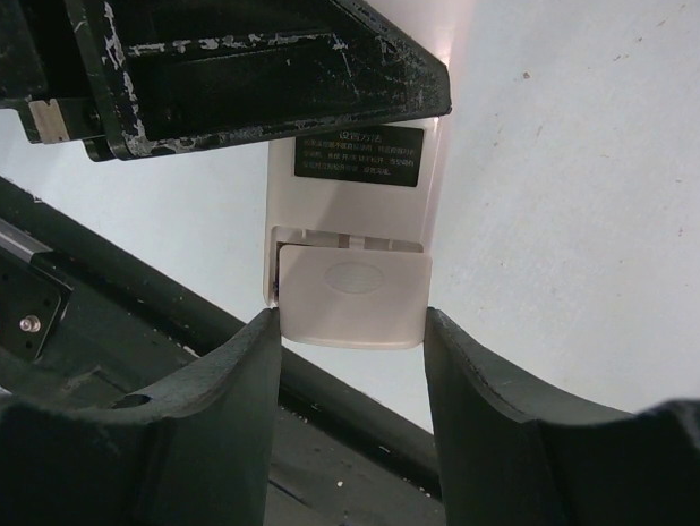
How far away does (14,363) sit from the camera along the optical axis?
1.200ft

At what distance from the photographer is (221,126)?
4.73 inches

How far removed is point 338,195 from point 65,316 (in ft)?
1.06

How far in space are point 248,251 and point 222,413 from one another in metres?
0.26

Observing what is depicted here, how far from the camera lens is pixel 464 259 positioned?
0.31 m

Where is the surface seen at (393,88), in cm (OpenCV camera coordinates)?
(1.2, -4.6, 11.8)

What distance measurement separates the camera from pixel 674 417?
0.03 metres

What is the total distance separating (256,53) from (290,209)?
1.70 inches

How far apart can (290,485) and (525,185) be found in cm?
28.5

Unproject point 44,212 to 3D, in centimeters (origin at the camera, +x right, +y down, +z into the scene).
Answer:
(-24.5, -4.0, 35.6)

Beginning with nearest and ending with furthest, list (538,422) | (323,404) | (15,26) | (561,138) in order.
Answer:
(538,422) → (15,26) → (561,138) → (323,404)

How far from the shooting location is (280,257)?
13.9cm

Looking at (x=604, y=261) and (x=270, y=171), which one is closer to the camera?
(x=270, y=171)

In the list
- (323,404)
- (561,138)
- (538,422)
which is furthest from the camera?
(323,404)

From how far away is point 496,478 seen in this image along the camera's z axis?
6.7 centimetres

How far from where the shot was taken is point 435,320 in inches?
5.12

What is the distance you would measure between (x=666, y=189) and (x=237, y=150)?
11.58 inches

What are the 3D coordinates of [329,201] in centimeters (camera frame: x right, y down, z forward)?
(-0.6, -1.8, 13.3)

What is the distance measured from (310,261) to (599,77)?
0.26 metres

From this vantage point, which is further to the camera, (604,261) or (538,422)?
(604,261)

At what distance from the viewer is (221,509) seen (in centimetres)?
7.7

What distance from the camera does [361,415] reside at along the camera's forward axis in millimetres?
338

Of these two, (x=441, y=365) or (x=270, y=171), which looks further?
(x=270, y=171)
